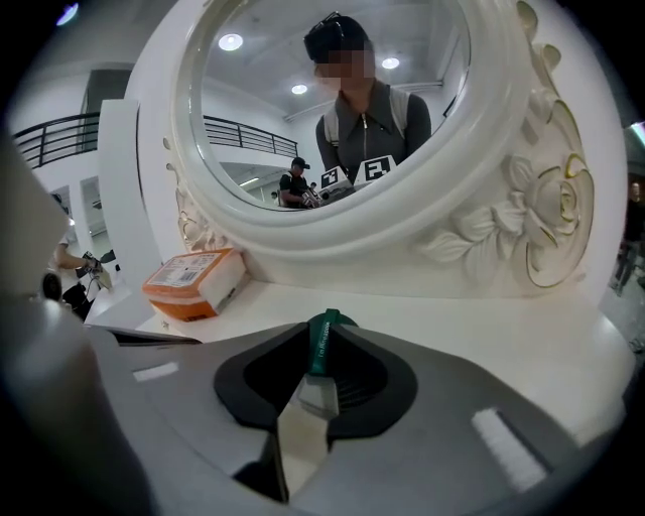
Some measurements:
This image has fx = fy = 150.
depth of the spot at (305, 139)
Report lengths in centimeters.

449 cm

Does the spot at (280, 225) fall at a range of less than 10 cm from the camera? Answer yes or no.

no

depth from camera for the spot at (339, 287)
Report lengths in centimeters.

17 cm

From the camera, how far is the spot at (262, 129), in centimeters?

362 cm

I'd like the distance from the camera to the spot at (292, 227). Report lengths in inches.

6 in

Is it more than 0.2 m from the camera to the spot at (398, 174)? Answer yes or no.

no

